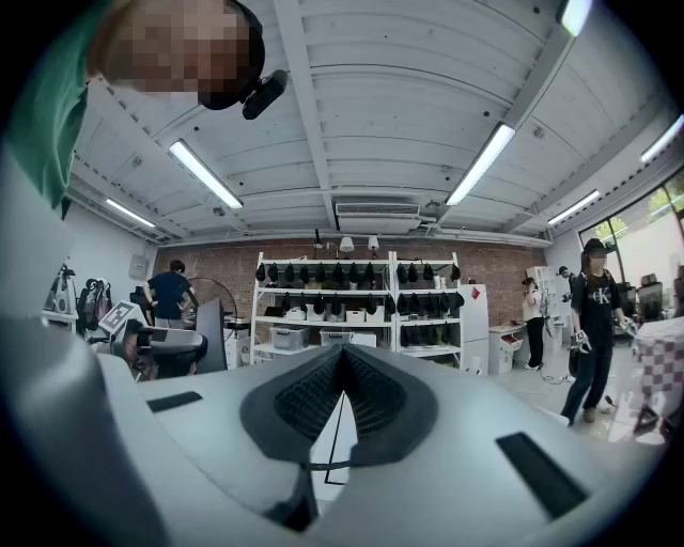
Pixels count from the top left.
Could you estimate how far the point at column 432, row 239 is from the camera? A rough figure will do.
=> 10 ft
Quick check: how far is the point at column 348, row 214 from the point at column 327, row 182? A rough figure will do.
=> 2 ft
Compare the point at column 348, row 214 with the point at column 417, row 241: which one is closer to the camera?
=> the point at column 348, row 214
